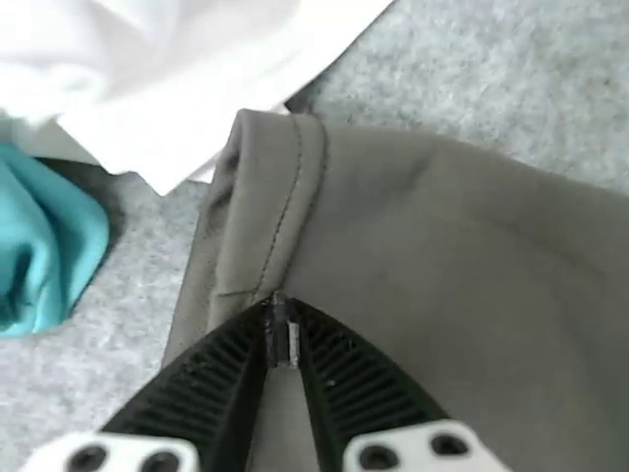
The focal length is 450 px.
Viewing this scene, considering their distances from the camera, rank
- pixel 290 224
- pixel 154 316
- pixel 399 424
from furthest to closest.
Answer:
pixel 154 316
pixel 290 224
pixel 399 424

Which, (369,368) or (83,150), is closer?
(369,368)

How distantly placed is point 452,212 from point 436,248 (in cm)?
1.0

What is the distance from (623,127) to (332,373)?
0.340 feet

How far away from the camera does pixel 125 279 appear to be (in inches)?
5.06

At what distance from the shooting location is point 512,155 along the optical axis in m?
0.123

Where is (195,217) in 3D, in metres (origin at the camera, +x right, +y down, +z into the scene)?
(-0.031, -0.004, 0.126)

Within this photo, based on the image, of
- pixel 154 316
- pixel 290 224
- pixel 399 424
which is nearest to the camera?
pixel 399 424

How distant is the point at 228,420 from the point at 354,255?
0.053 metres

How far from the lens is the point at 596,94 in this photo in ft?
0.395

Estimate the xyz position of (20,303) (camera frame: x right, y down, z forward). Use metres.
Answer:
(-0.075, 0.019, 0.119)

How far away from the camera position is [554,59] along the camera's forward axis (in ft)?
0.389

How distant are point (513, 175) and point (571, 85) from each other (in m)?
0.032

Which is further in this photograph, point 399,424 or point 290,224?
point 290,224

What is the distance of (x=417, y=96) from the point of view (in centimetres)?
12.0

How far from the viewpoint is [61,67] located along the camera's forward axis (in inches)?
3.35

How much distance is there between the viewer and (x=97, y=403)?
135mm

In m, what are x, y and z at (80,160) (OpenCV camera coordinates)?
(-0.059, -0.019, 0.119)

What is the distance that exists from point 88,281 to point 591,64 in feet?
0.493

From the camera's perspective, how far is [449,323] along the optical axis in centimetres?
12.0

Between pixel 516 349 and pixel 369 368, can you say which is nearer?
pixel 369 368

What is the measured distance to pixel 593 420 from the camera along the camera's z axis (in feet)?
0.397
